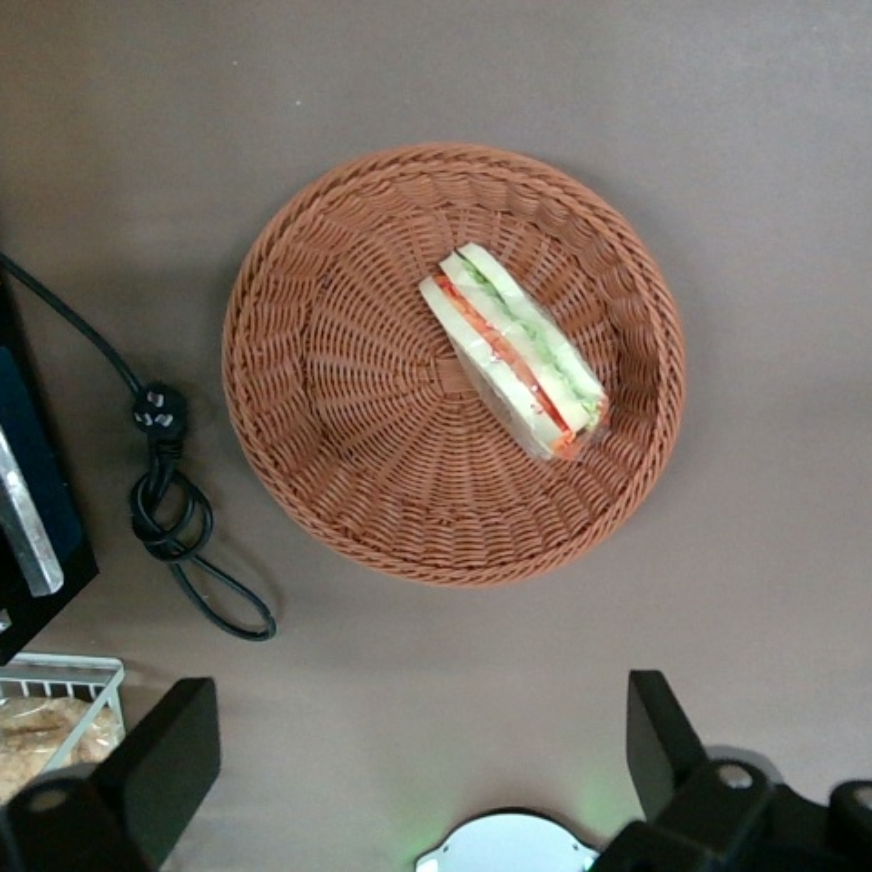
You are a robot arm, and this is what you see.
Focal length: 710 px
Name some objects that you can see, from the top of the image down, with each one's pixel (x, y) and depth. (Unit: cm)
1. wrapped sandwich: [531, 375], 41.8 cm
2. brown wicker basket: [347, 398], 48.9 cm

